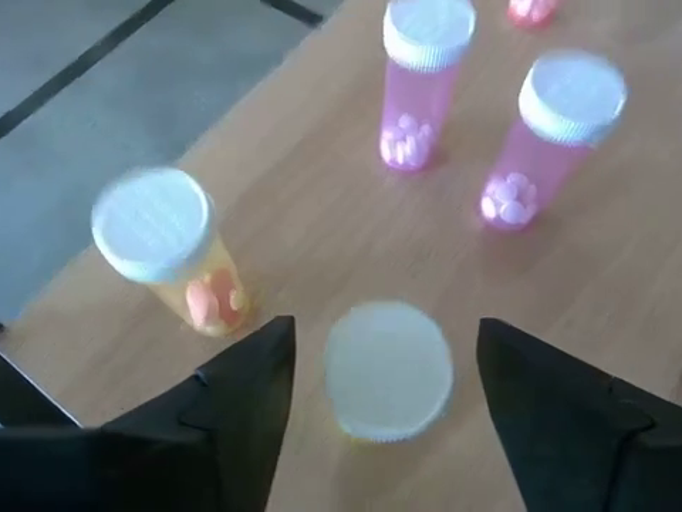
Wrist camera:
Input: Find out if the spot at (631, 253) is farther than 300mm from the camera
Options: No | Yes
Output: No
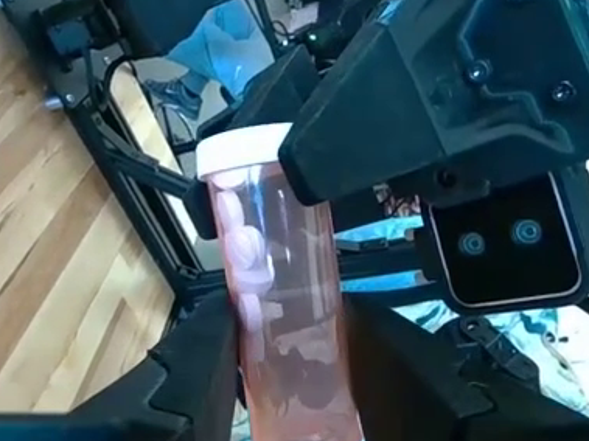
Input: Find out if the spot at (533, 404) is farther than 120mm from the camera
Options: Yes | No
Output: No
